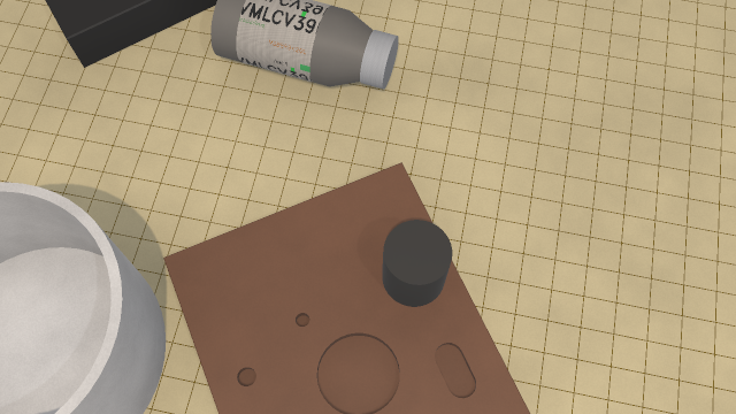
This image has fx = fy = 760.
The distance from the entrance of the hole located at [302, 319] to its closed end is 5 millimeters.
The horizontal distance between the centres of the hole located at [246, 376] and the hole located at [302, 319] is 38 millimeters.
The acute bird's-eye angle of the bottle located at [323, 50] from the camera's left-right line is 18 degrees.
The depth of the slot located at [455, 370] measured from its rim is 4 millimeters.
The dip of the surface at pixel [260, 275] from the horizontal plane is 0 degrees.
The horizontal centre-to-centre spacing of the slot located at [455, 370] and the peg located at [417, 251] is 51 millimeters.
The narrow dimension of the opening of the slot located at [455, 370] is 14 millimeters.
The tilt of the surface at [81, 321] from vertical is 90 degrees.
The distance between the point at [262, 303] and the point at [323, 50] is 136 millimeters.
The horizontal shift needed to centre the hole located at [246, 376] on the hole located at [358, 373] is 53 millimeters.
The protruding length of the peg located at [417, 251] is 37 millimeters.
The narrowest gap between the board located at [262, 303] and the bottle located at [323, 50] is 43 millimeters.
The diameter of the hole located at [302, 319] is 7 millimeters.
